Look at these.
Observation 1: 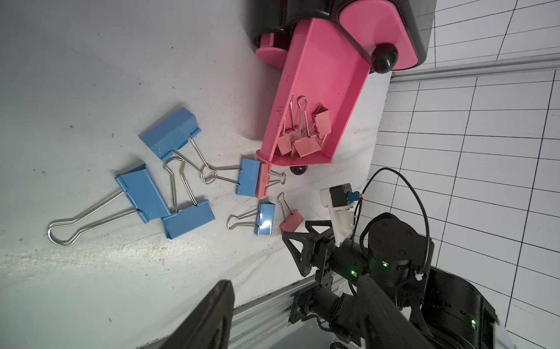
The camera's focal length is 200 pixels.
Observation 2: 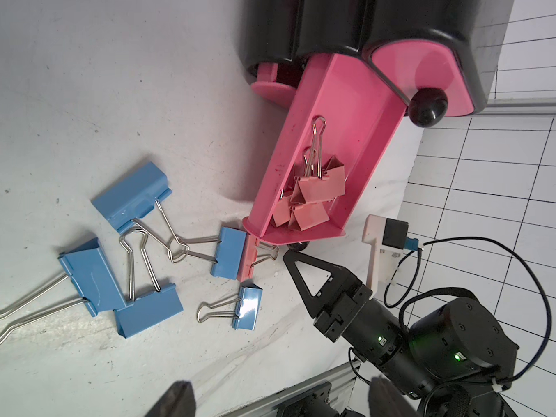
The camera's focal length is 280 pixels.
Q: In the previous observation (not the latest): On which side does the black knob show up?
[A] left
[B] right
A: B
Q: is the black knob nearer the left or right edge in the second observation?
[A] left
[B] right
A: B
